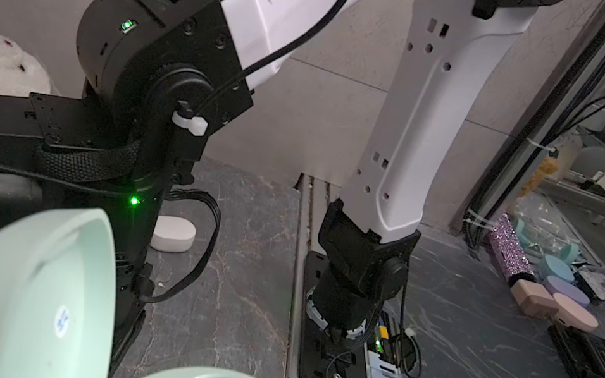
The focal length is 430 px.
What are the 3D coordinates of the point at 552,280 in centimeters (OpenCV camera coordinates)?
(37.4, 13.8, 76.9)

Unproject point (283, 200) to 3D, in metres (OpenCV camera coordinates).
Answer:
(-0.038, 0.018, 0.694)

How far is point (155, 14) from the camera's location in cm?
17.6

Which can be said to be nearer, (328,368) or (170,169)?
(170,169)

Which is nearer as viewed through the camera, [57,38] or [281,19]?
[281,19]

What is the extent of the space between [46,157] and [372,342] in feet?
1.43

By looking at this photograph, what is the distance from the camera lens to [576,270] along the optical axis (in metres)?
0.84

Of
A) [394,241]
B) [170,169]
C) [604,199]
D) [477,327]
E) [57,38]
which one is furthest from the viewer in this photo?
[604,199]

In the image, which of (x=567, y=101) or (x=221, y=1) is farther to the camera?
(x=567, y=101)

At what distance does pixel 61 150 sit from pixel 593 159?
4.787ft

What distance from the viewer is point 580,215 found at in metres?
1.23

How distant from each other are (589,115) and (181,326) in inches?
24.77

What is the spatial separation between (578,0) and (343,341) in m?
0.53

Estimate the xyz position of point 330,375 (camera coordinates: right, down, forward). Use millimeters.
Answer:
(23, 178, 443)

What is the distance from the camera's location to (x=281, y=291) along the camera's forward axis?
525 mm

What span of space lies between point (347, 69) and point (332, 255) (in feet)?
1.15

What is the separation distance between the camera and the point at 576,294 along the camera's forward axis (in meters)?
0.77

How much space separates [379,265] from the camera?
436 mm

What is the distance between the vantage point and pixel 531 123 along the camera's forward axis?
73.0cm

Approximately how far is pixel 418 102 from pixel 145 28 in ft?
0.76

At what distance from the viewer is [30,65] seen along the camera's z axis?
0.57 m

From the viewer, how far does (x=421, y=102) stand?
349 millimetres

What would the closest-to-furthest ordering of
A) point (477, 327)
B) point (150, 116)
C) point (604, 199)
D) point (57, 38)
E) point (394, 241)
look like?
point (150, 116)
point (394, 241)
point (477, 327)
point (57, 38)
point (604, 199)
